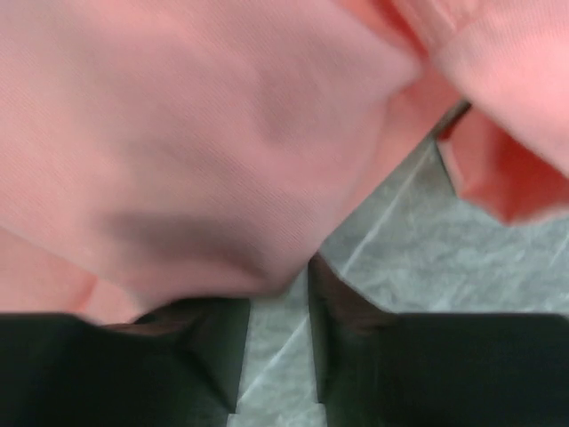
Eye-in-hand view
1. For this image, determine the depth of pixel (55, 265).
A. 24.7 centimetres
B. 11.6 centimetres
B.
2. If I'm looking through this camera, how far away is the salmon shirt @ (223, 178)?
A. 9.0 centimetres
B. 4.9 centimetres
A.
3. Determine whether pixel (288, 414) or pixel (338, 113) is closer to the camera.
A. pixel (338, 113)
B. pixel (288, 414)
A.
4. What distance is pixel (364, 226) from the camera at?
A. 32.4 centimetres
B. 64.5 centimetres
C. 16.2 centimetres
C.
